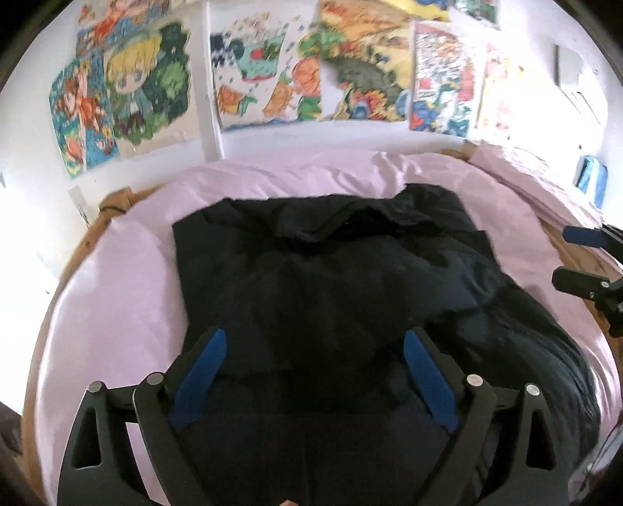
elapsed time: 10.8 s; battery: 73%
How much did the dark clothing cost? Can't tell from the photo
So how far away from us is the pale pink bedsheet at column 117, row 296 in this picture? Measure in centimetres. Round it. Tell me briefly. About 22 cm from the camera.
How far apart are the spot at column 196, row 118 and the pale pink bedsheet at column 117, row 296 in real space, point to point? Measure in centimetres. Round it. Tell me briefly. Estimated: 45 cm.
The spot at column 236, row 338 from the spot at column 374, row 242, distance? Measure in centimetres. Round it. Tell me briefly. Somewhere around 20 cm.
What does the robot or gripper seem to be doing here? Handling or folding a garment
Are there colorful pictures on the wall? Yes, several
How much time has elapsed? 10.8 s
